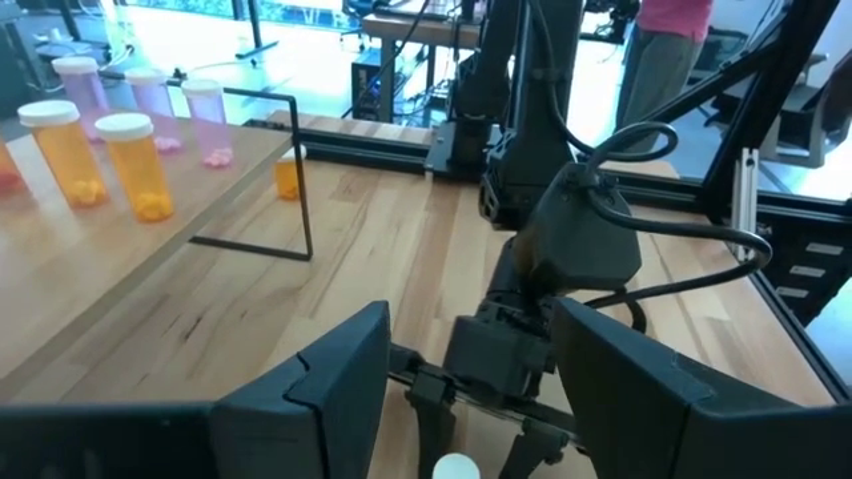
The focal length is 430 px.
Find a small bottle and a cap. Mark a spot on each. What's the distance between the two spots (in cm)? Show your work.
Small bottle: at (125, 128), depth ≈ 23.4 cm
Cap: at (55, 112), depth ≈ 24.3 cm
Difference across the image ≈ 4.8 cm
Depth difference = 24.3 - 23.4 = 0.9 cm
Distance = √(difference across the image² + depth difference²) = √(4.8² + 0.9²) = 4.9 cm
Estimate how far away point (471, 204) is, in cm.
60.7
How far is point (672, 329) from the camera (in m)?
0.43
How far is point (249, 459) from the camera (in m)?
0.04
